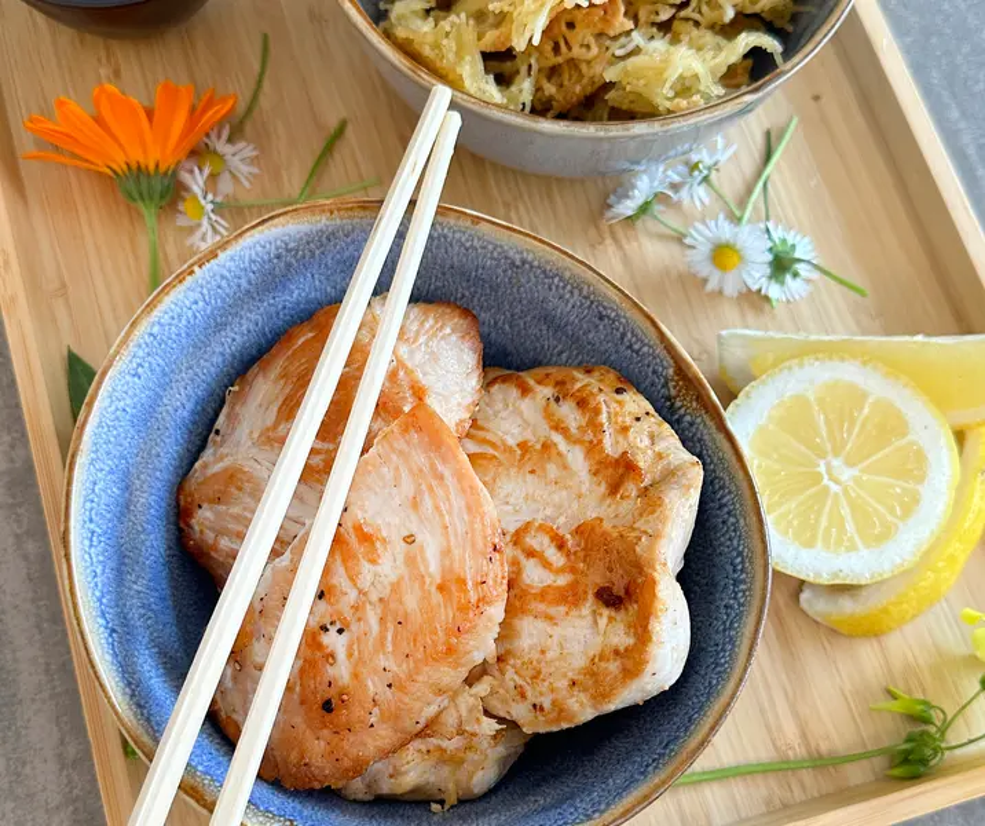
1. The orange calendula flower at (131, 141) and the browned chicken cutlet at (379, 611): which of them is farther from the lens?
the orange calendula flower
2. Please tell me the depth of the lemon slice at (846, 467) as seen from the camera. (in m)
0.396 m
3. Could you estimate how far the green stem at (782, 767) is from the camera (m)?
0.382 m
4. Looking at this photo, what's the depth of the spot at (907, 288) (m)?
0.423 m
5. The green stem at (782, 767) to the browned chicken cutlet at (379, 611), how far (m)?
0.120 m
